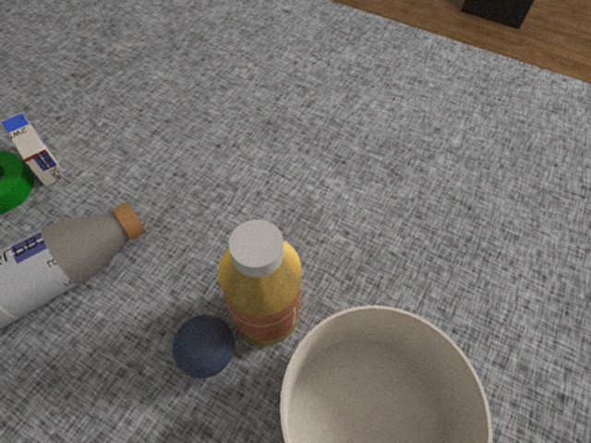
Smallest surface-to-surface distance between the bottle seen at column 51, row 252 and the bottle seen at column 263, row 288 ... 4 inches
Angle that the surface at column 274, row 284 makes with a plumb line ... 30 degrees
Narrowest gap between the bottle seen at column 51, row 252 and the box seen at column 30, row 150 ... 3 inches
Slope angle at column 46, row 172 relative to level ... 90 degrees
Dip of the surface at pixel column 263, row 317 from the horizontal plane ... 90 degrees
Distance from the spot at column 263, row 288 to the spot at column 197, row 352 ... 3 inches
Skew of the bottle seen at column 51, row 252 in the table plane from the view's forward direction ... 52 degrees
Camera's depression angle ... 58 degrees
